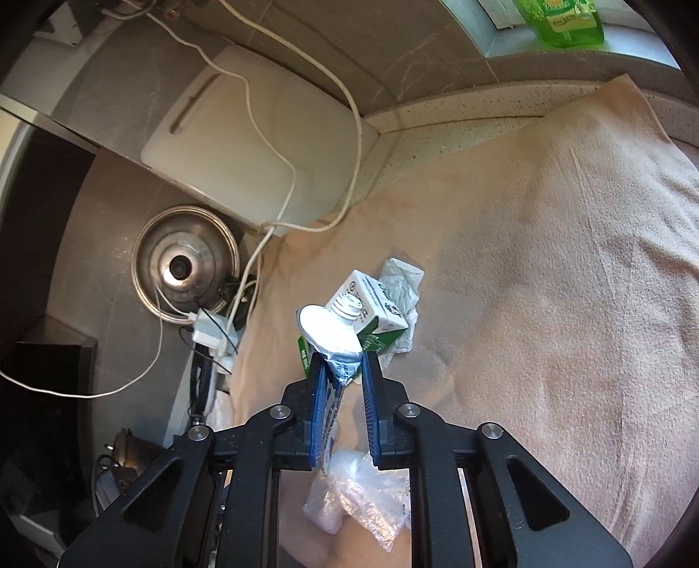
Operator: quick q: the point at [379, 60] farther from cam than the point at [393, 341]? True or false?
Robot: true
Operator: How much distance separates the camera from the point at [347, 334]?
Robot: 4.7 inches
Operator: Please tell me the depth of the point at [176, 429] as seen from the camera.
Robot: 27.2 inches
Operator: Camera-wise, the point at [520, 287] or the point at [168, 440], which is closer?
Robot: the point at [520, 287]
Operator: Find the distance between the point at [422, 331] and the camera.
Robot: 8.9 inches
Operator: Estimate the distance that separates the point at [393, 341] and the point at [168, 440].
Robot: 36.4 inches
